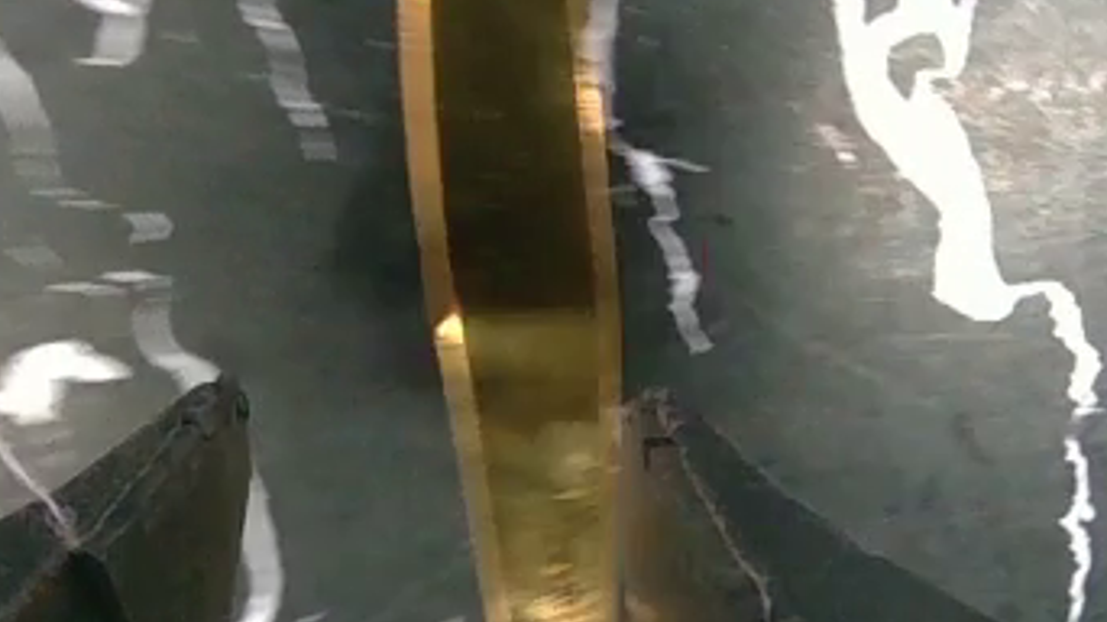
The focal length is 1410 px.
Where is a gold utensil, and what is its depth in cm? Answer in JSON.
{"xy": [500, 85], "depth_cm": 15.0}
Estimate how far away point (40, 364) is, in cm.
17.2
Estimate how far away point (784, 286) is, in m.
0.16
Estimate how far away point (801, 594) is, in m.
0.09
